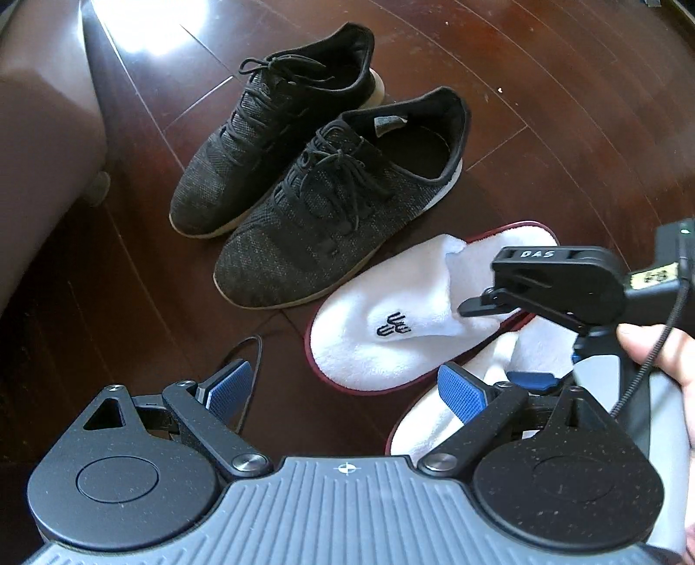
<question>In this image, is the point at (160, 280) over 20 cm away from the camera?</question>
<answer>Yes.</answer>
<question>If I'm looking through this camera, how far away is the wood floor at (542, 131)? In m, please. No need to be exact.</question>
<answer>0.31 m.</answer>
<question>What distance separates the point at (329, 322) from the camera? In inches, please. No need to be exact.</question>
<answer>11 in.</answer>
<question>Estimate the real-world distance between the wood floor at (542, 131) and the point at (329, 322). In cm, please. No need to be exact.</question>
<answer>34 cm.</answer>
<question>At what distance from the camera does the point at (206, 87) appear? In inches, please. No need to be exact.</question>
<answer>13 in.</answer>
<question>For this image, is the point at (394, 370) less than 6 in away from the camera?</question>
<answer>No.</answer>
